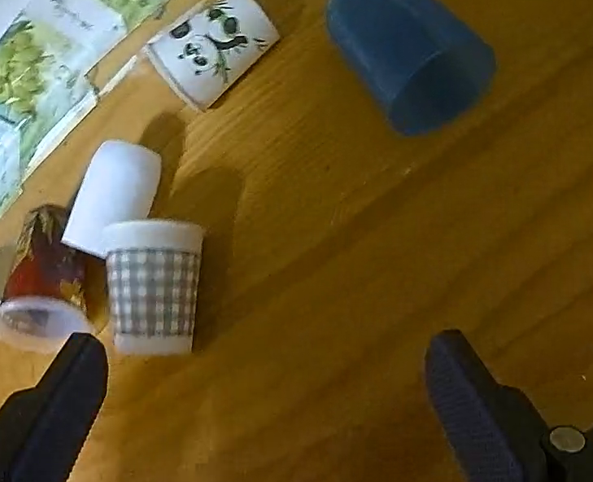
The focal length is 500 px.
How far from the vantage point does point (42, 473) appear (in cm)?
7.6

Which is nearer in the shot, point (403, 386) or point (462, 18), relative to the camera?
point (403, 386)

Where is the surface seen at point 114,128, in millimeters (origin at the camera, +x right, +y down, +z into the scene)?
(-179, -109, 461)

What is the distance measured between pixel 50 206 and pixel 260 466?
0.286m

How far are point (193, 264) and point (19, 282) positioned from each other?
155 millimetres

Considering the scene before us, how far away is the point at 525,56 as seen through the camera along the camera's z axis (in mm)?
267

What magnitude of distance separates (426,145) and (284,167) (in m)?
0.100

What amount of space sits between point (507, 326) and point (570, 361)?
0.040 m

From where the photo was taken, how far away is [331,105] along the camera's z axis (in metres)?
0.333

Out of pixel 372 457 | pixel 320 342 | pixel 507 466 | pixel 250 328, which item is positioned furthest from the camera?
pixel 250 328

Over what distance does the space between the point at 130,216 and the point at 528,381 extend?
11.46 inches

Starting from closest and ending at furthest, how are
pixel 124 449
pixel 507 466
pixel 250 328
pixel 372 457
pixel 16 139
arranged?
pixel 507 466
pixel 372 457
pixel 250 328
pixel 124 449
pixel 16 139

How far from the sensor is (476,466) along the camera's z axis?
8.5 cm

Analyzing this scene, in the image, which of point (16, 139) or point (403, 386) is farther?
point (16, 139)

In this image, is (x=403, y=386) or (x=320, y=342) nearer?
(x=403, y=386)

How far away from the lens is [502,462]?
75 millimetres

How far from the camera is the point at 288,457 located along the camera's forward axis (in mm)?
283

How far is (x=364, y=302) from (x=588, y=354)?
0.427 feet

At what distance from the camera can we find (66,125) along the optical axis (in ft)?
1.683

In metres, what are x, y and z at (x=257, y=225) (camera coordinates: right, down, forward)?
(-0.026, -0.011, 0.339)

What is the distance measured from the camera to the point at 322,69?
1.132 feet

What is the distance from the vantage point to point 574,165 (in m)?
0.240

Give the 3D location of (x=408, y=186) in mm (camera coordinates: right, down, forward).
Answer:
(66, -32, 290)
